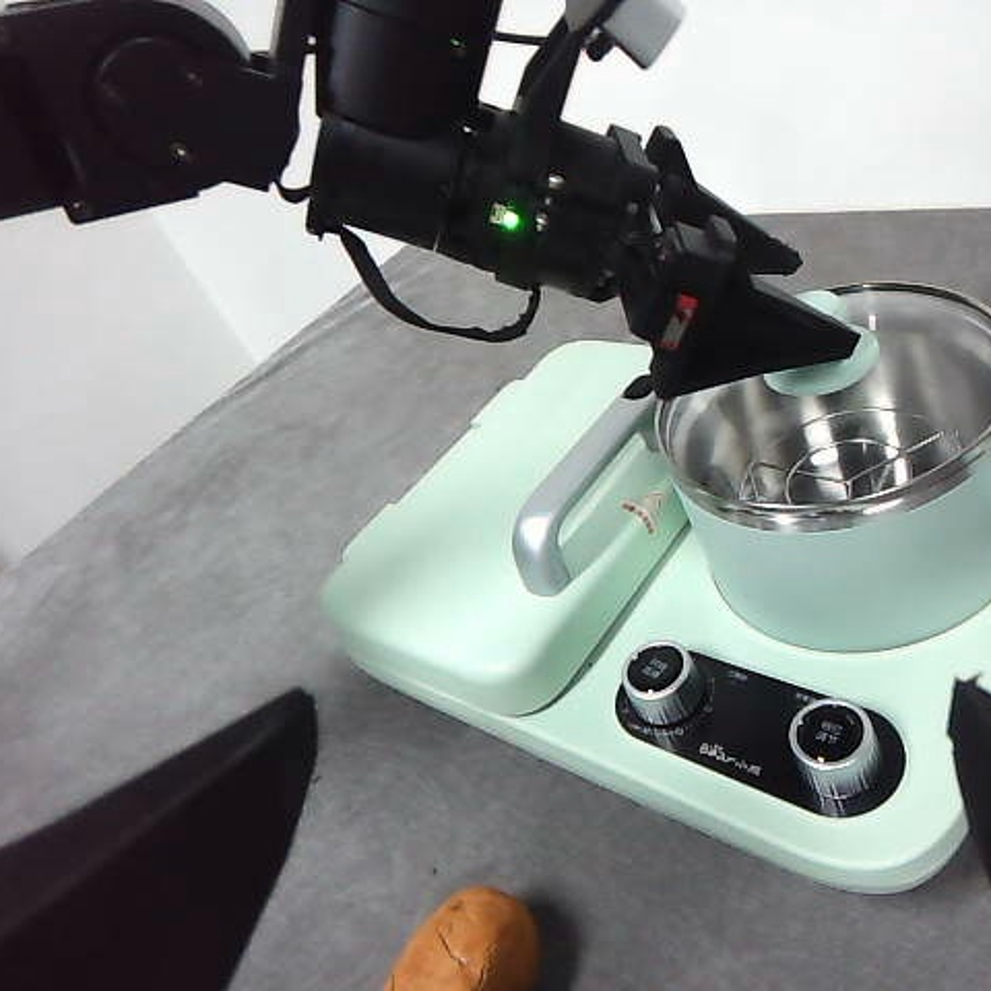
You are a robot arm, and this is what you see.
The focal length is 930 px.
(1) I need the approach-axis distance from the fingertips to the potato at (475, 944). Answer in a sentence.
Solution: The fingertips would draw even with the potato at (475, 944) after a forward move of 7.1in.
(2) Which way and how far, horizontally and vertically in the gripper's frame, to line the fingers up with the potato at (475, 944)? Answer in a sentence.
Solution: The in-plane displacement from the gripper axis to the potato at (475, 944) amounts to 2.5in left and 9.2in down.
